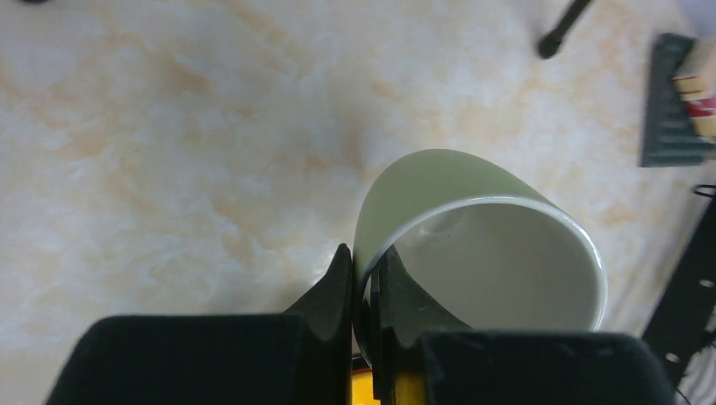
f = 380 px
<question>The point at (139,192) — depth? Roughly is fine. Tell me briefly.</question>
<answer>214 millimetres, roughly.</answer>
<question>The point at (79,118) — depth? Roughly is fine. Tell me briefly.</question>
<answer>199 millimetres, roughly.</answer>
<question>The point at (289,147) — depth? Roughly is fine. Tell me briefly.</question>
<answer>248 millimetres, roughly.</answer>
<question>The point at (359,22) — depth? Roughly is fine. Tell me briefly.</question>
<answer>258 millimetres, roughly.</answer>
